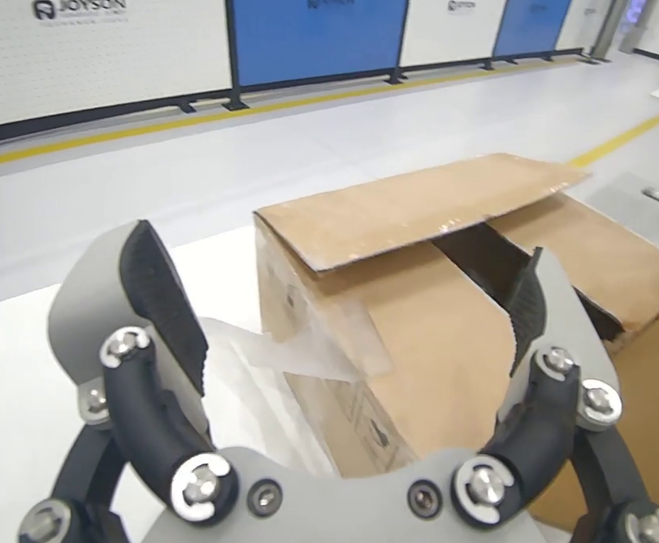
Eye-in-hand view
**camera to the point at (373,118) distance pls
Report lengths in millimeters. Answer in JSON.**
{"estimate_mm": 2505}

**Figure out whether the box at (384,321) or the point at (464,533) is nearer the camera. Answer in JSON.**
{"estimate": "point at (464,533)"}

**Work out how far the point at (293,298) is from the camera's viewpoint. Report lengths in millimeters. Answer in JSON.**
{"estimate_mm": 277}

**Who is nearer to the camera, the point at (343,411) or the point at (228,526)? Answer in JSON.**
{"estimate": "point at (228,526)"}

**I want to know how far the point at (645,46) is from the camera. Report lengths in millimeters. Answer in JSON.**
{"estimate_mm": 4842}

**camera to the point at (318,11) distance pls
Report lengths in millimeters. Answer in JSON.**
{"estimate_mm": 2418}

**How far is the point at (293,298) located from the box at (384,321) (millimeters)? Answer in JSON.**
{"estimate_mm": 72}

**Not the pixel distance, the real one: how far is the point at (228,526) from the point at (318,11) (millimeters)? Answer in JSON.**
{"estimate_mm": 2979}

